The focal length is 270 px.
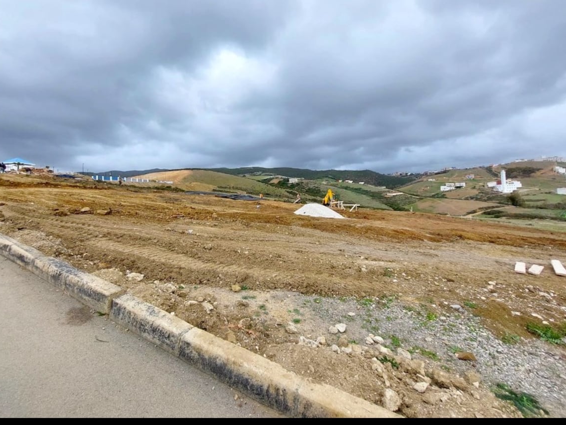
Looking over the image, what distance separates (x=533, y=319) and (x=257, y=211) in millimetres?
14106

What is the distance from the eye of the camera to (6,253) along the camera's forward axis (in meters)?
5.31

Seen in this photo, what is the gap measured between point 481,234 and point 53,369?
15.4 m

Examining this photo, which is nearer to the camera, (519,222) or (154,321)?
(154,321)

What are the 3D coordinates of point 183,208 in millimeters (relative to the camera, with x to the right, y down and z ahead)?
(-5442, -209, 14675)

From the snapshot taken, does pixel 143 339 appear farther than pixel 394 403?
Yes

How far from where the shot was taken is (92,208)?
1169cm

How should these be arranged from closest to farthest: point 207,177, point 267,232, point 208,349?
point 208,349 < point 267,232 < point 207,177

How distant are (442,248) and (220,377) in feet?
29.3

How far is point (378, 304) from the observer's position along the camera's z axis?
3.85 m

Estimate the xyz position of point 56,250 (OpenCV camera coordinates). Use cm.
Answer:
(-447, 75, 534)

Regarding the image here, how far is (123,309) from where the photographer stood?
10.4 feet

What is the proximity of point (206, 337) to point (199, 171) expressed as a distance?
7446 cm

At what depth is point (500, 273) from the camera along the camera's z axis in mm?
5934

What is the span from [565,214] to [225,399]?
38010mm

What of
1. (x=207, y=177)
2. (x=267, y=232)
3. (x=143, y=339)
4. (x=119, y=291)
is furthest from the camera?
(x=207, y=177)

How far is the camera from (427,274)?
5282 mm

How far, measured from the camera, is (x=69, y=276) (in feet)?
12.8

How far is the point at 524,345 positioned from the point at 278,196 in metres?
45.1

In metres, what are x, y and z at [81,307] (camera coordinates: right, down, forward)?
(-2.62, 1.24, 3.52)

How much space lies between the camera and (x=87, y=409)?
2.02 metres

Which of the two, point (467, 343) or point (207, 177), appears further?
point (207, 177)

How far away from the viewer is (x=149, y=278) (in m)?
4.31
